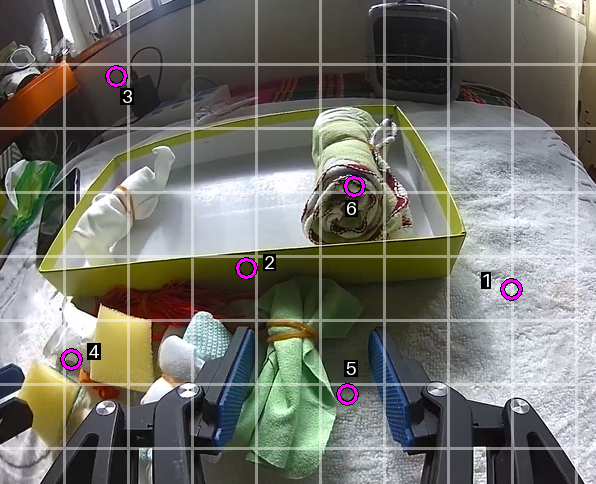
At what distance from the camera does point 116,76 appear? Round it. It's about 0.46m away.
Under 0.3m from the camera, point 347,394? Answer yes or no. yes
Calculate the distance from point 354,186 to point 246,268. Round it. Roughly 0.06m.
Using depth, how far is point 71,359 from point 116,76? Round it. 0.62m or so.
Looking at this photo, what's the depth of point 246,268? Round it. About 0.13m from the camera.
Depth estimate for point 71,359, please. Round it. Close to 0.11m.
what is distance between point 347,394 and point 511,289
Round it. Estimated: 0.10m.
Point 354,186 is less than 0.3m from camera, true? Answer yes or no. yes
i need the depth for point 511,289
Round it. Its depth is about 0.13m.
